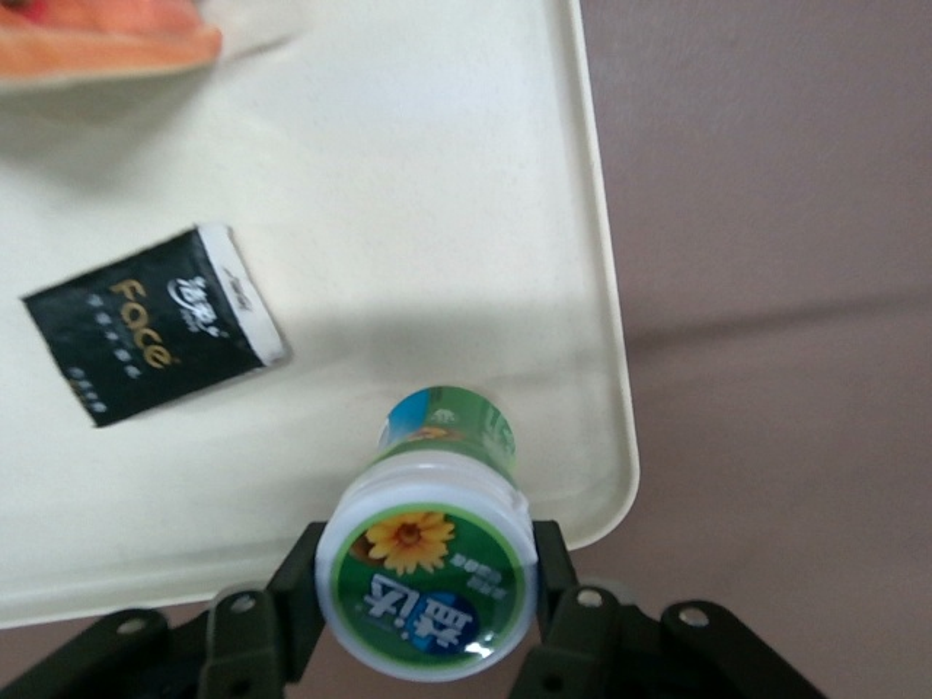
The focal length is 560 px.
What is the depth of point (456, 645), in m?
0.13
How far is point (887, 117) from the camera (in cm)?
19.4
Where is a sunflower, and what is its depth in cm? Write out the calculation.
Pixel: (409, 539)
Edge pixels: (371, 546), (449, 539)
Size in the image = √((449 − 371)² + (546 − 539)²) = 78 px
Physical size ≈ 1.8 cm
Depth = focal length × physical size ÷ size in the image = 560 × 1.8 ÷ 78 = 12.9 cm
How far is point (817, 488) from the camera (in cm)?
23.0
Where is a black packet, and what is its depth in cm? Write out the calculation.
Pixel: (169, 321)
Edge pixels: (58, 367), (253, 287)
Size in the image = √((253 − 58)² + (367 − 287)²) = 211 px
Physical size ≈ 7.9 cm
Depth = focal length × physical size ÷ size in the image = 560 × 7.9 ÷ 211 = 21.0 cm
